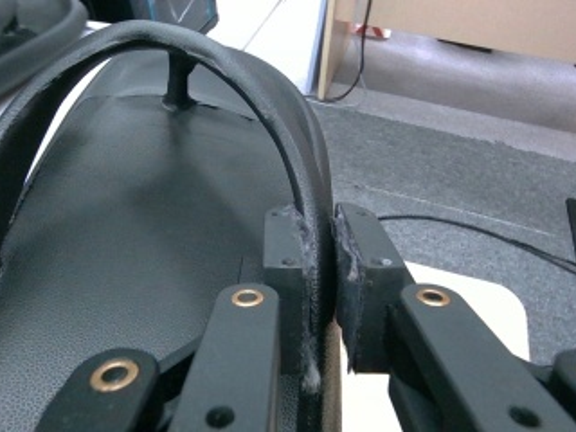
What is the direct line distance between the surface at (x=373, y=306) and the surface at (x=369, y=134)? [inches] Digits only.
58.9
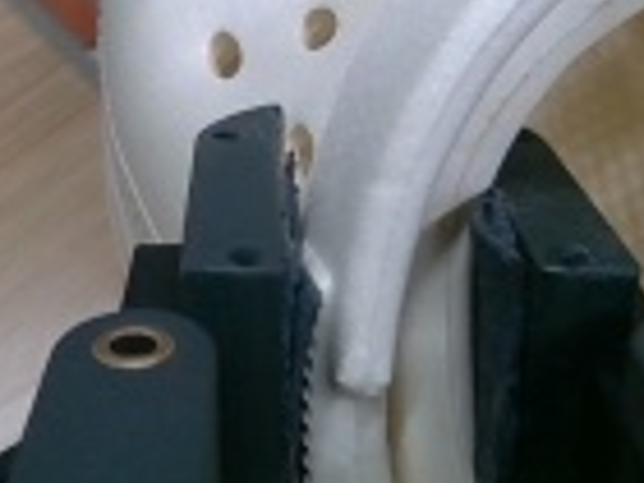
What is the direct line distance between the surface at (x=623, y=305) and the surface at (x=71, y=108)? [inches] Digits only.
7.1
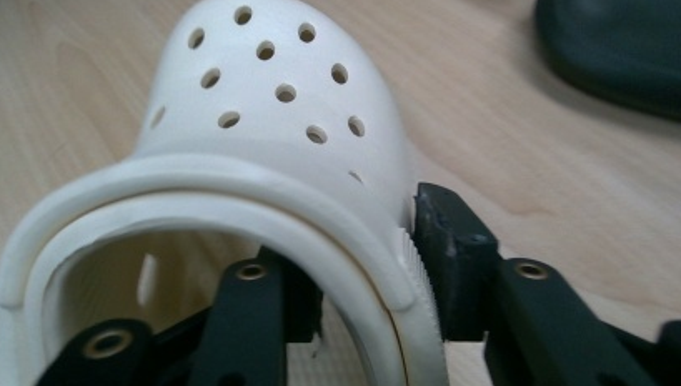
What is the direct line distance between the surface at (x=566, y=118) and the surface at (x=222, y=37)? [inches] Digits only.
6.6
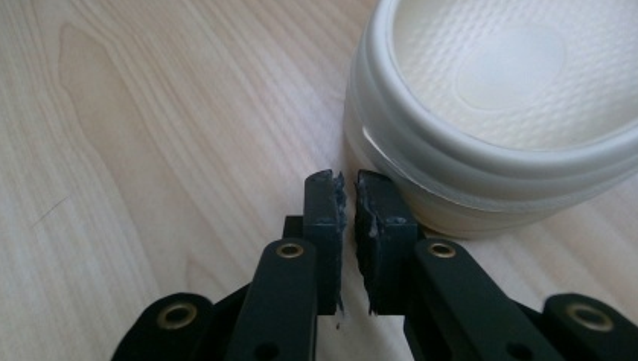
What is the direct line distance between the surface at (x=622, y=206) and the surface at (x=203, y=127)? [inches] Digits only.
6.2
